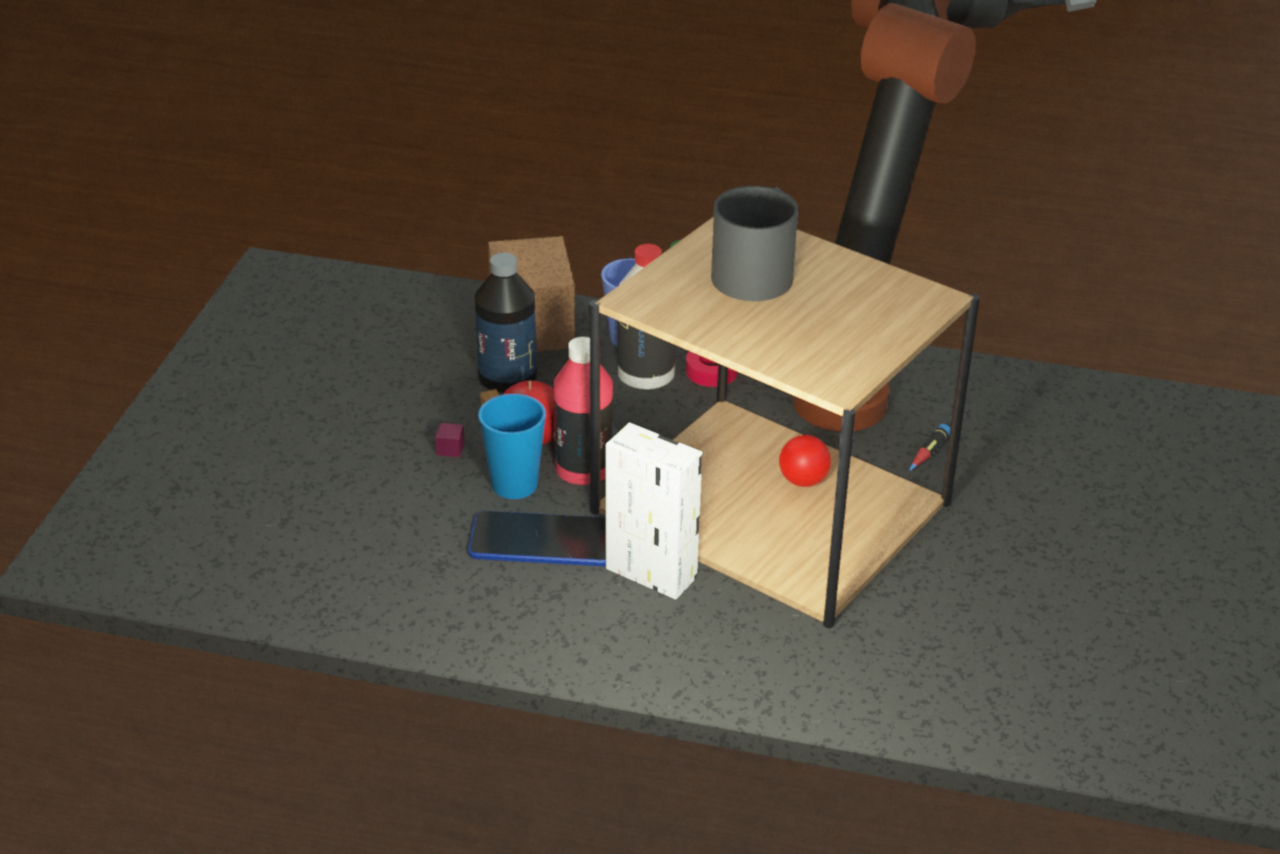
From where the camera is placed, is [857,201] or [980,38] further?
[980,38]

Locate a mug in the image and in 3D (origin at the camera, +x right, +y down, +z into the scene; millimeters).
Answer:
(754, 243), at (112, -180, 1925)

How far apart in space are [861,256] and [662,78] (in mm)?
2775

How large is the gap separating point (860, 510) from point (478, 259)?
6.837ft

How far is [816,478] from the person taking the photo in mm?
2121

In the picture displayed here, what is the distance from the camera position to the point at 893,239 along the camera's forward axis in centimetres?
214.7

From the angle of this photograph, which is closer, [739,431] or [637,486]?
[637,486]

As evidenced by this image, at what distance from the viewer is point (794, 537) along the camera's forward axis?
2081mm

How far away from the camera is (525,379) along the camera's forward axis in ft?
7.520

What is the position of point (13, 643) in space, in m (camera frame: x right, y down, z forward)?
(-1.005, 0.347, 3.148)

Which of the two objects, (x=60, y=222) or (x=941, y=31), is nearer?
(x=941, y=31)

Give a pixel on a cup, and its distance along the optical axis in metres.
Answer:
[513, 443], 2.081 metres

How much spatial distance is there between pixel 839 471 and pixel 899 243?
2.349 meters

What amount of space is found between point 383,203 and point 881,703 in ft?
8.493

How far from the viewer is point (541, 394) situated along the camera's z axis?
7.143ft

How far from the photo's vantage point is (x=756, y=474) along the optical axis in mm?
2165

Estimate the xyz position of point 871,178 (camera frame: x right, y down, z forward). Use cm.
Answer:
(25.0, -26.8, 211.5)

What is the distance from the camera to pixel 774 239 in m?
1.927

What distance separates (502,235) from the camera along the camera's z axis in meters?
4.149
